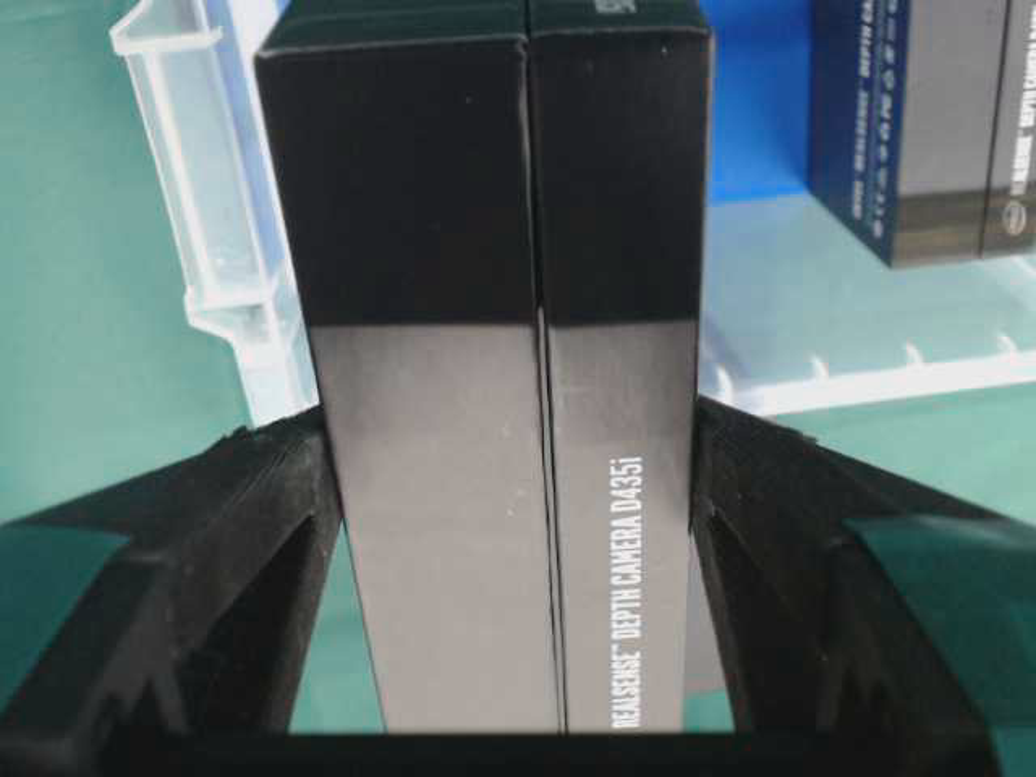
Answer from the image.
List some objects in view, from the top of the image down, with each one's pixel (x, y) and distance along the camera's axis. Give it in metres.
clear plastic container: [188, 62], 0.259 m
blue object: [235, 80], 0.273 m
blue object: [761, 93], 0.415 m
clear plastic container: [800, 316], 0.368 m

